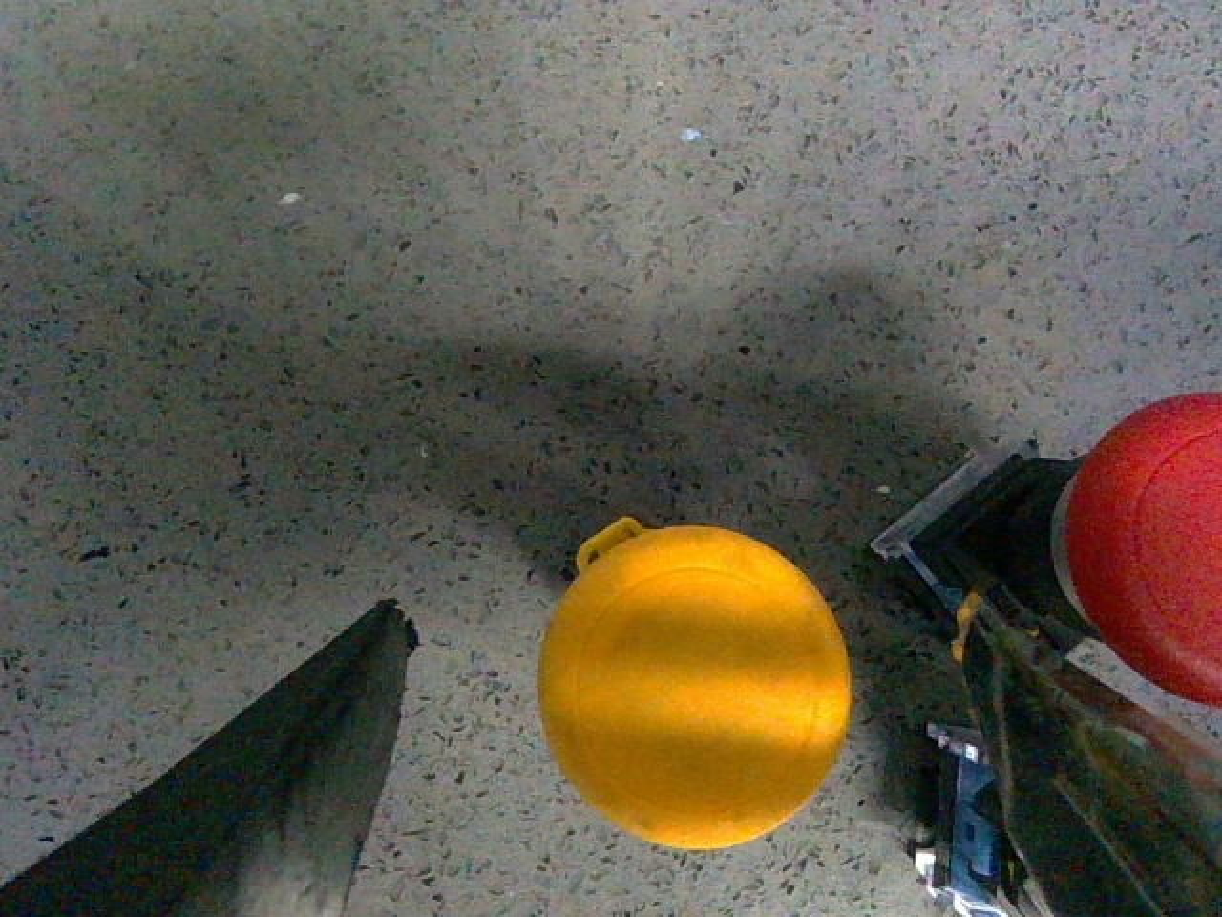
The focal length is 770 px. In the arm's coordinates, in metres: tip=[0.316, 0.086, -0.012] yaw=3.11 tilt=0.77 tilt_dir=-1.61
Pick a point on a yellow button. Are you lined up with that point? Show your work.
Yellow button: at (694, 667)
Spot straight below the gripper: (676, 630)
Gap right in the picture ≈ 0.001 m
Gap up in the picture ≈ -0.004 m
Picture right, in the arm's axes = (cos(yaw), sin(yaw)) = (cos(3.11), sin(3.11)) = (-1.000, 0.032)
Picture up, in the arm's axes = (-sin(yaw), cos(yaw)) = (-0.032, -1.000)
Move = gap right * picture right + gap up * picture up = 0.001 * (-1.000, 0.032) + (-0.004) * (-0.032, -1.000) = (-0.001, 0.004) m
Target = tip + move = (0.316, 0.086) + (-0.001, 0.004) = (0.315, 0.090) m
Distance to move = sqrt((-0.001)^2 + 0.004^2) = 0.004 m
Lined up (within 0.02 m)? 0.004 < 0.02, so yes
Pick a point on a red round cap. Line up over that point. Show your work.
Red round cap: at (1142, 520)
Spot straight below the gripper: (676, 630)
Gap right in the picture ≈ 0.054 m
Gap up in the picture ≈ 0.013 m
Picture right, in the arm's axes = (cos(yaw), sin(yaw)) = (cos(3.11), sin(3.11)) = (-1.000, 0.032)
Picture up, in the arm's axes = (-sin(yaw), cos(yaw)) = (-0.032, -1.000)
Move = gap right * picture right + gap up * picture up = 0.054 * (-1.000, 0.032) + 0.013 * (-0.032, -1.000) = (-0.054, -0.011) m
Target = tip + move = (0.316, 0.086) + (-0.054, -0.011) = (0.262, 0.075) m
Distance to move = sqrt((-0.054)^2 + (-0.011)^2) = 0.055 m
Lined up to begin with (within 0.02 m)? 0.055 >= 0.02, so no
